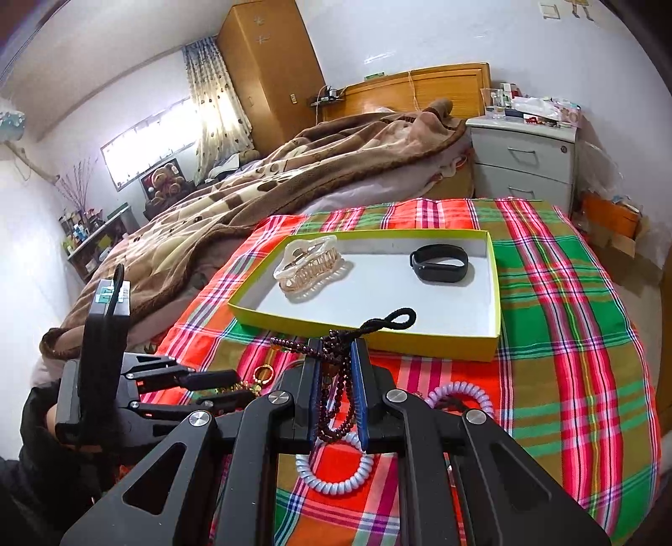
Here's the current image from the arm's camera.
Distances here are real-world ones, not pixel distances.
Please estimate how far point (223, 87) lies from point (213, 410). A rough figure will do.

Approx. 281 centimeters.

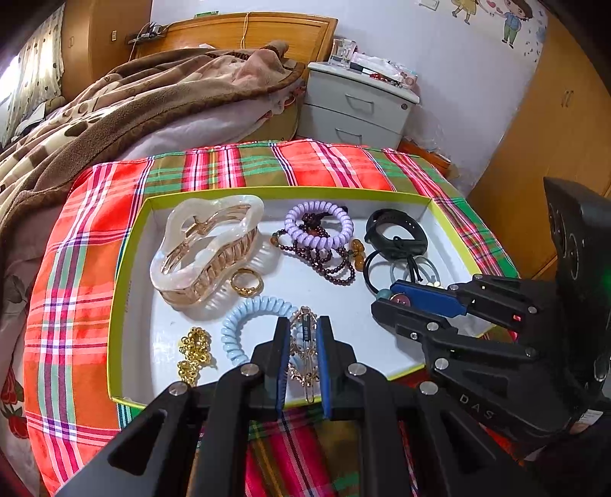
Please estimate how far point (286, 105) lies from point (484, 169). A rough figure will do.

Approx. 116 centimeters.

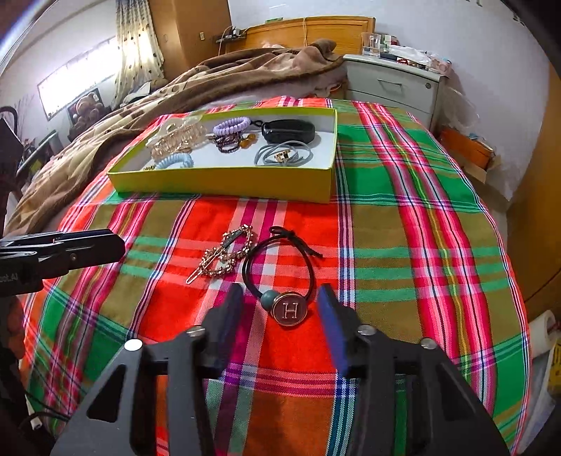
Please estimate how far point (436, 277) lies from point (121, 241). A rough figure will do.

Approx. 22 centimeters.

